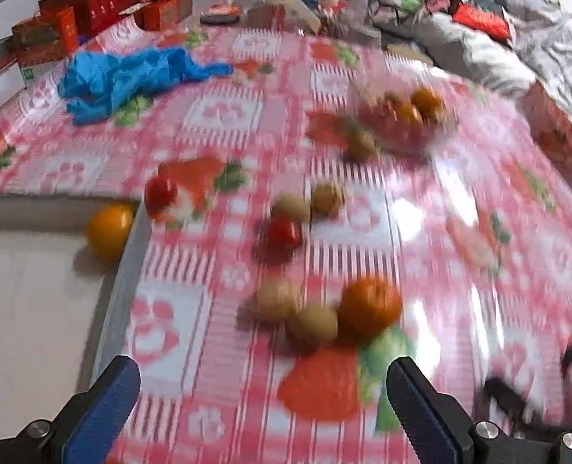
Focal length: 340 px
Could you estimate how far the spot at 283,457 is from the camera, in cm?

14.6 centimeters.

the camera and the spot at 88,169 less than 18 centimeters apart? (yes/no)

No.

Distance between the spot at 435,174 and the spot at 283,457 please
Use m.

0.293 meters.

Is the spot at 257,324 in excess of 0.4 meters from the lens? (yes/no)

No.

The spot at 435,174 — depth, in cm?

32.0 centimeters.

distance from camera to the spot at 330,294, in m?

0.214 meters.

